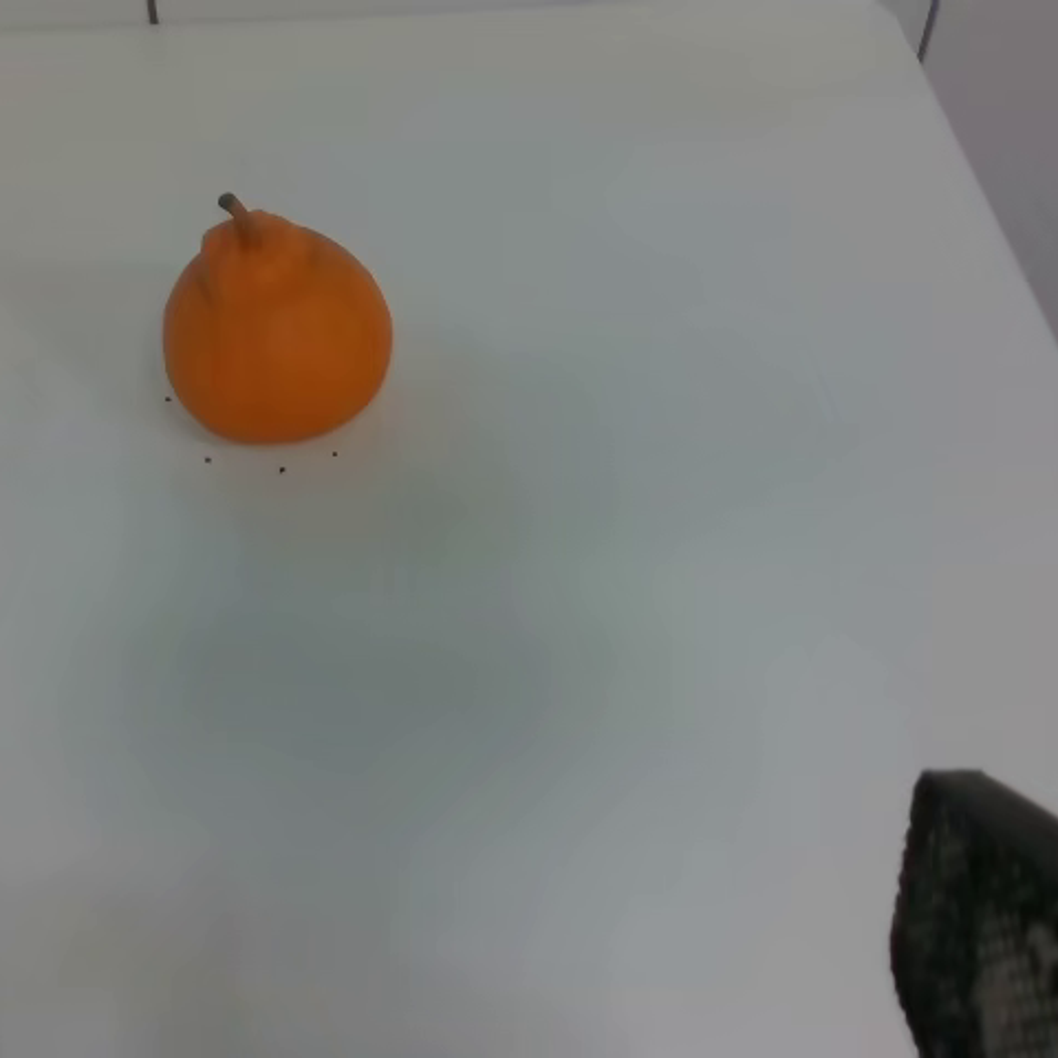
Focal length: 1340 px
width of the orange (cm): 8.3
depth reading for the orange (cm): 46.4
